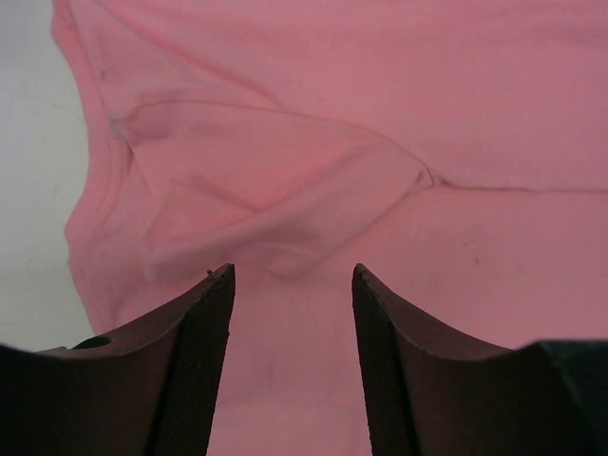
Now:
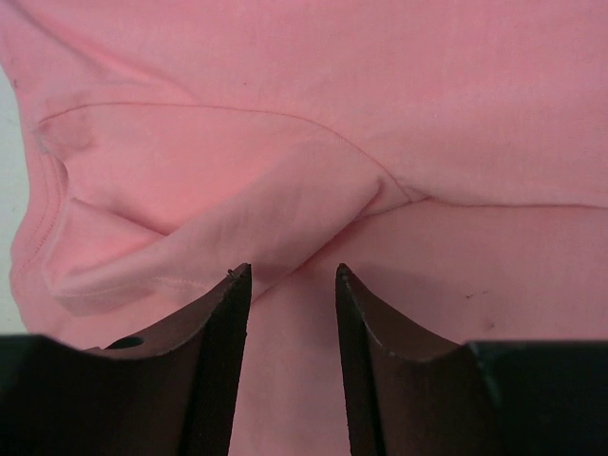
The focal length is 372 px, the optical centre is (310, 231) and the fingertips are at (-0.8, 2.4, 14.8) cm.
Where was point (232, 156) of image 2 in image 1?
[307, 151]
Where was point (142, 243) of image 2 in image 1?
[236, 218]
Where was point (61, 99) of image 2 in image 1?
[154, 93]
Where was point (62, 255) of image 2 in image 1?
[160, 225]
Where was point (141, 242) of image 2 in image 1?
[235, 218]
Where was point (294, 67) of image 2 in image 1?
[359, 92]
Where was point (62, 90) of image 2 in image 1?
[156, 86]
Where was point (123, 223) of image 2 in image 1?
[220, 202]
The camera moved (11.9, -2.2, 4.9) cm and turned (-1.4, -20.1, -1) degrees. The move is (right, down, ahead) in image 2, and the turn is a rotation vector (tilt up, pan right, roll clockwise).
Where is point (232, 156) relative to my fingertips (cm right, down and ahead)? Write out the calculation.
Same point in image 1: (307, 151)
Lens distortion: small
Without the rotation = (307, 151) rotated by (1.4, 20.1, 1) degrees = (445, 137)
Disparity in x = 445 − 232 = 213 px
Pixels from centre = 445 − 310 = 135 px
Depth = (focal length × move right − pixels from centre × move ahead) / disparity = (372 × 11.9 − 135 × 4.9) / 213 = (4426.8 − 661.5) / 213 = 3765.3 / 213 = 17.7 cm
Right of the camera = (x − centre x) × depth / focal length = (232 − 310) × 17.7 / 372 = -3.7 cm
Down from the camera = (y − centre y) × depth / focal length = (156 − 231) × 17.7 / 372 = -3.6 cm
From the fingertips = (right, down, depth) − fingertips = (-3.7, -3.6, 17.7) − (-0.8, 2.4, 14.8) = (-2.9, -6.0, 2.9) cm
Between the fingers? no
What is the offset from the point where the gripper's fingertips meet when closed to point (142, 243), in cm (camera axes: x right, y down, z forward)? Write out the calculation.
Same point in image 1: (236, 218)
Lens distortion: small
Without the rotation = (236, 218) rotated by (1.4, 20.1, 1) degrees = (368, 209)
Disparity in x = 368 − 142 = 226 px
Pixels from centre = 368 − 310 = 58 px
Depth = (focal length × move right − pixels from centre × move ahead) / disparity = (372 × 11.9 − 58 × 4.9) / 226 = (4426.8 − 284.2) / 226 = 4142.6 / 226 = 18.3 cm
Right of the camera = (x − centre x) × depth / focal length = (142 − 310) × 18.3 / 372 = -8.3 cm
Down from the camera = (y − centre y) × depth / focal length = (243 − 231) × 18.3 / 372 = 0.6 cm
From the fingertips = (right, down, depth) − fingertips = (-8.3, 0.6, 18.3) − (-0.8, 2.4, 14.8) = (-7.5, -1.8, 3.5) cm
Between the fingers? no
